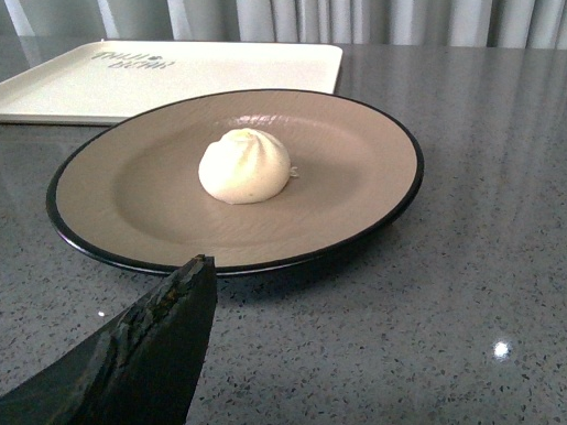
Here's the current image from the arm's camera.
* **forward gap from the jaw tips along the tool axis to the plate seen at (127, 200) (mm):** 142
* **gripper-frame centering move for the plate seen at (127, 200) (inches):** 5.6 to the left, 3.1 down
